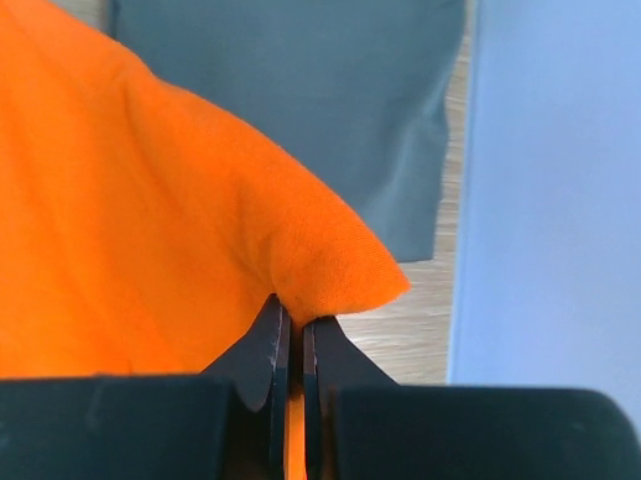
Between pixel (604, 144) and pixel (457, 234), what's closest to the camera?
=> pixel (604, 144)
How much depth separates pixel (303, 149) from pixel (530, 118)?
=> 3.6 inches
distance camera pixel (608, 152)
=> 13.1 inches
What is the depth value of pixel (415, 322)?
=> 15.3 inches
